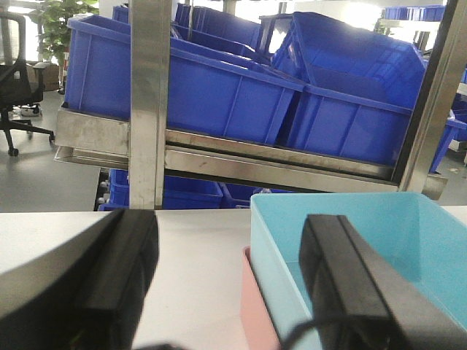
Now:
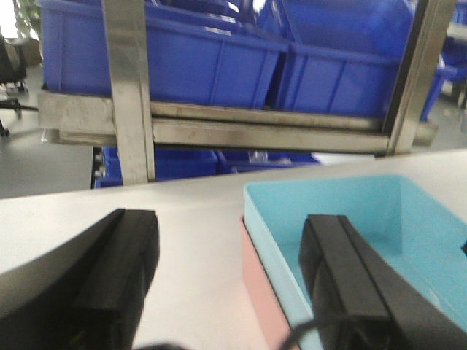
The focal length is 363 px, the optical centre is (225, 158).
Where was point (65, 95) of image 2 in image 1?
[83, 115]
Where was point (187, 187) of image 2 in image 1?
[193, 216]
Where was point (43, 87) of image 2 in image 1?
[63, 106]
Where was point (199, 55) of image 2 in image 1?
[217, 88]
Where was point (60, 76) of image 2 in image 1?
[82, 97]
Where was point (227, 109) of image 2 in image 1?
[239, 142]
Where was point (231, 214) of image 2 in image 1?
[234, 248]
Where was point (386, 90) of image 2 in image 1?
[397, 137]
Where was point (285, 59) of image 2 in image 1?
[299, 99]
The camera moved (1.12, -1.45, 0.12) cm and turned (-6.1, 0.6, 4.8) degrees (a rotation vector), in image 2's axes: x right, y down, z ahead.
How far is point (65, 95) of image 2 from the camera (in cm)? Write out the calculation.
Match in image 1: (83, 115)
Lens distortion: small
Without the rotation = (83, 115) rotated by (6.1, -0.6, -4.8) degrees = (71, 88)
Shift in y = 88 - 95 = -7 px, too small to triangulate
Depth ≈ 66.1 cm
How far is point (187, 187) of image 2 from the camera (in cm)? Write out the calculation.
Match in image 1: (193, 216)
Lens distortion: small
Without the rotation = (193, 216) rotated by (6.1, -0.6, -4.8) degrees = (193, 180)
Shift in y = 180 - 187 = -7 px, too small to triangulate
Depth ≈ 72.7 cm
